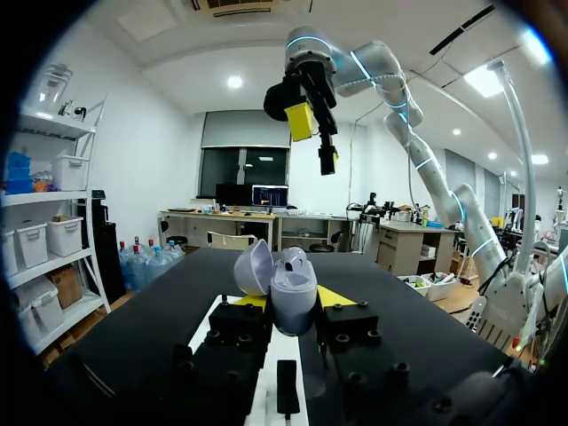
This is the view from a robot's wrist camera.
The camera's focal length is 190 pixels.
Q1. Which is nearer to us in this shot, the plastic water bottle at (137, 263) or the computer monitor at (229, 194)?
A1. The plastic water bottle

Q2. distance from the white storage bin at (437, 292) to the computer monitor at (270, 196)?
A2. About 243.4 cm

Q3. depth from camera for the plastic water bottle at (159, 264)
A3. About 130.3 cm

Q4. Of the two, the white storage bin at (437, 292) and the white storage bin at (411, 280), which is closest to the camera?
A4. The white storage bin at (437, 292)

